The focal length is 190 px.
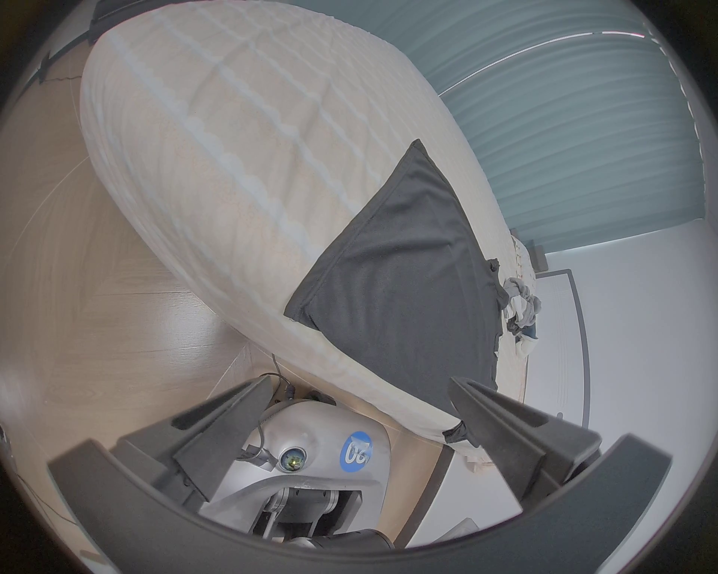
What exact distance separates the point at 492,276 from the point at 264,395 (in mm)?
665

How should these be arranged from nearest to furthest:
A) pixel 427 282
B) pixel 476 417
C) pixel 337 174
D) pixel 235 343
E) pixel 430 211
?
pixel 476 417
pixel 337 174
pixel 427 282
pixel 430 211
pixel 235 343

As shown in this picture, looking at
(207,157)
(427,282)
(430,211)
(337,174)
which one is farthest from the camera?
(430,211)

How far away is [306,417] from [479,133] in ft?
6.289

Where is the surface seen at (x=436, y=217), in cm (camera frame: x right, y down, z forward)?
(14.2, -12.6, 32.6)

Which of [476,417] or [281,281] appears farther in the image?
[281,281]

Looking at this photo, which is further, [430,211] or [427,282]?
[430,211]

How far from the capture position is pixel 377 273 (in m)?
0.210

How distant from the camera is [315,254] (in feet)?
0.562

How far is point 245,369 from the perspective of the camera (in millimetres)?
449

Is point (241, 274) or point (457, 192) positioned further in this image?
point (457, 192)

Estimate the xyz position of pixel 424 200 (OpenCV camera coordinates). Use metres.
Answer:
(0.113, -0.149, 0.305)

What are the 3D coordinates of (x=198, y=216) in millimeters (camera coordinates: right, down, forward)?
(-124, -55, 119)

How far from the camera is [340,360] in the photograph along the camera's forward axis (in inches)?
7.67

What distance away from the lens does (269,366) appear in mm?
495

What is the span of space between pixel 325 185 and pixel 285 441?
39.1 centimetres

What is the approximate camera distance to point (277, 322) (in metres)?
0.170

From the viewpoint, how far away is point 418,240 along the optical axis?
10.63 inches

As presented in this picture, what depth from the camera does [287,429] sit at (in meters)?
0.286

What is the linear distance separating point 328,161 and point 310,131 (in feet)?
0.141

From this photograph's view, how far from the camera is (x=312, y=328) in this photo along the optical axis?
16.5cm

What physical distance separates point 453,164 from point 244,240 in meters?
0.651

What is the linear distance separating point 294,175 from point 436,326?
0.268 m
